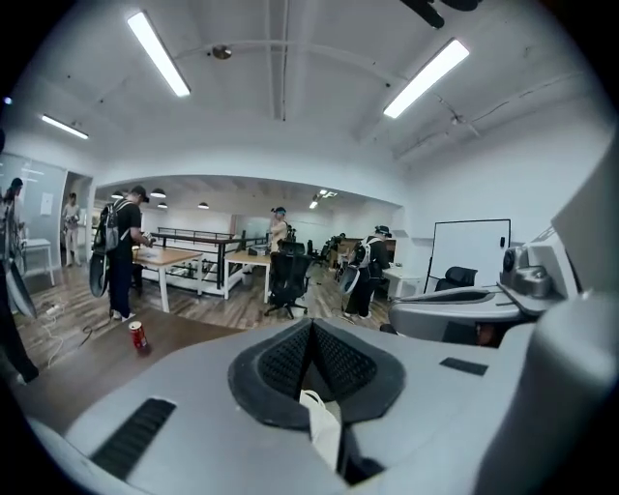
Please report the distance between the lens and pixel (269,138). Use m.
2.24 metres.
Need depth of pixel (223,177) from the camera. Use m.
2.24 metres.
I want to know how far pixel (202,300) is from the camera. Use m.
2.00 metres.
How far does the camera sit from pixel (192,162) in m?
2.03 metres.
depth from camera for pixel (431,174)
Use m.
2.12 metres.
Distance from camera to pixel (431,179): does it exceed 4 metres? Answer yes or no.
No.
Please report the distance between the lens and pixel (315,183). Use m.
2.42 metres.
